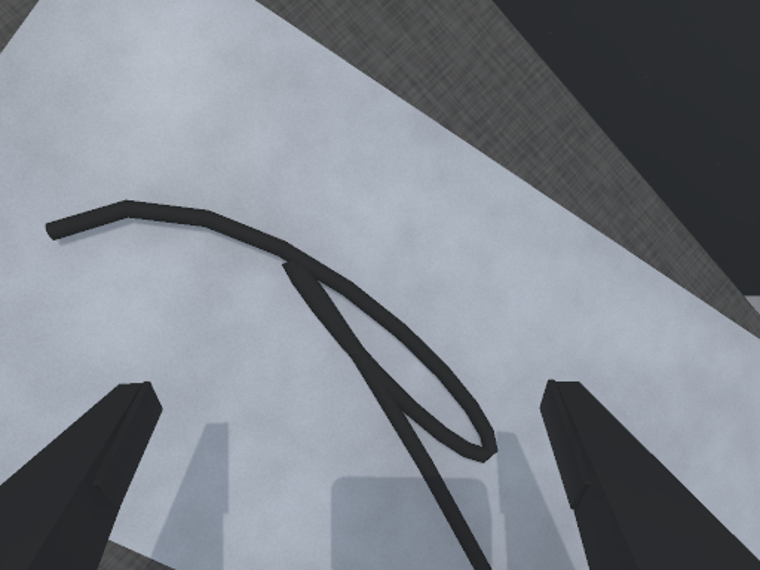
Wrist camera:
claw tip to the spot at pixel <82, 195> distance: 5.1in.
the spot at pixel <486, 180> offset from gripper (L/R): Right: 2.1in.
the spot at pixel <486, 180> distance along gripper axis: 4.3in.
